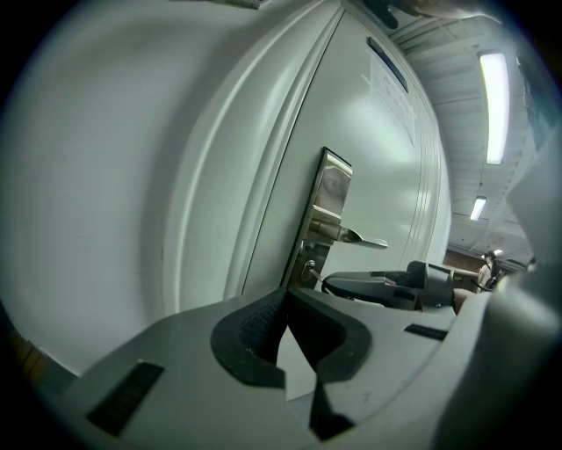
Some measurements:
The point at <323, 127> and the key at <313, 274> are two hundred fifty-four millimetres apart.
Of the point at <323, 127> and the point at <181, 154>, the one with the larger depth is the point at <323, 127>.
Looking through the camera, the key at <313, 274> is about two hundred nineteen millimetres away.
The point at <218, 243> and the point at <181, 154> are one hundred nine millimetres apart.
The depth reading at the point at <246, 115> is one hundred twenty-seven millimetres.
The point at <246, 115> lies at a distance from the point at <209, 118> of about forty-three millimetres.
